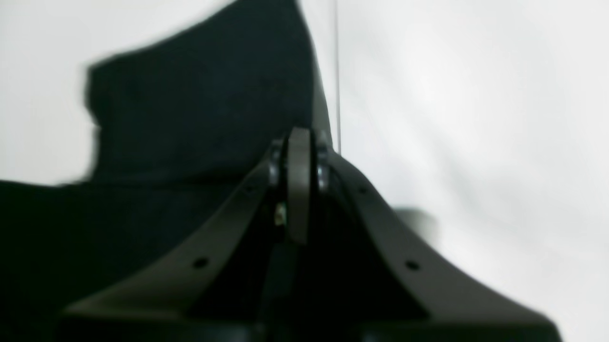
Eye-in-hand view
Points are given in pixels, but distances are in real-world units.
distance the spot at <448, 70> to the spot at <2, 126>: 40 centimeters
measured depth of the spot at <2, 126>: 25 centimeters
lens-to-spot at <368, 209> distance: 8 centimeters
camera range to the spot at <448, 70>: 18 centimeters
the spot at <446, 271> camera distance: 6 centimeters
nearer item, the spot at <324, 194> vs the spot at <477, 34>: the spot at <324, 194>
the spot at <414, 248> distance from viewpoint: 6 centimeters
